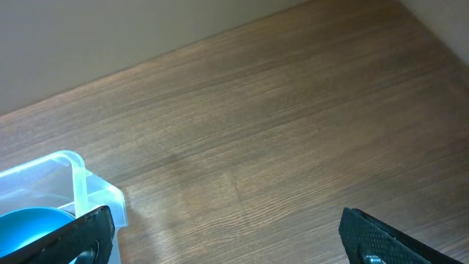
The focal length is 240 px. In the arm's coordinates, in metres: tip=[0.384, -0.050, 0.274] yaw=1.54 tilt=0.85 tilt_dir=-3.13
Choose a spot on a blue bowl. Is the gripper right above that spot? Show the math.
Blue bowl: pixel (28, 223)
Going straight down, the gripper lands at: (242, 232)
Gap right in the image ~ -0.299 m
Gap up in the image ~ 0.009 m
Image right, in the arm's axes = (cos(yaw), sin(yaw)) = (cos(1.54), sin(1.54)) = (0.031, 1.000)
Image up, in the arm's axes = (-sin(yaw), cos(yaw)) = (-1.000, 0.031)
Move = gap right * image right + gap up * image up = -0.299 * (0.031, 1.000) + 0.009 * (-1.000, 0.031) = (-0.018, -0.299) m
New position = tip + move = (0.384, -0.050) + (-0.018, -0.299) = (0.366, -0.349) m
Distance to move = sqrt((-0.018)**2 + (-0.299)**2) = 0.300 m
Lined up (within 0.02 m)? 0.300 >= 0.02, so no
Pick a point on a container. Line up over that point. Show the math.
Container: pixel (49, 182)
Going straight down, the gripper lands at: (242, 232)
Gap right in the image ~ -0.255 m
Gap up in the image ~ 0.057 m
Image right, in the arm's axes = (cos(yaw), sin(yaw)) = (cos(1.54), sin(1.54)) = (0.031, 1.000)
Image up, in the arm's axes = (-sin(yaw), cos(yaw)) = (-1.000, 0.031)
Move = gap right * image right + gap up * image up = -0.255 * (0.031, 1.000) + 0.057 * (-1.000, 0.031) = (-0.065, -0.253) m
New position = tip + move = (0.384, -0.050) + (-0.065, -0.253) = (0.319, -0.303) m
Distance to move = sqrt((-0.065)**2 + (-0.253)**2) = 0.261 m
Lined up to begin with (within 0.02 m)? 0.261 >= 0.02, so no
